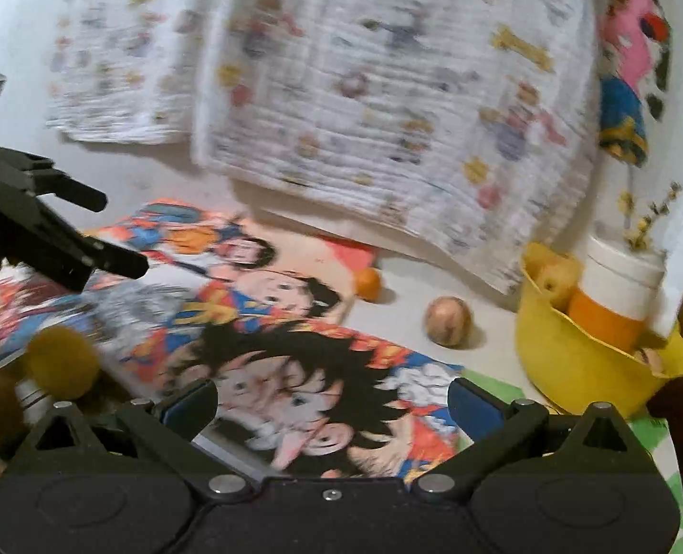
distance from camera to the surface at (517, 92): 29.5cm.
the surface at (371, 340) range from camera: 32.5cm.
true distance the surface at (369, 322) to the surface at (371, 340): 3.6cm.
lens-to-surface at (479, 77) distance: 30.6cm.
lens-to-surface at (369, 322) distance: 35.9cm.
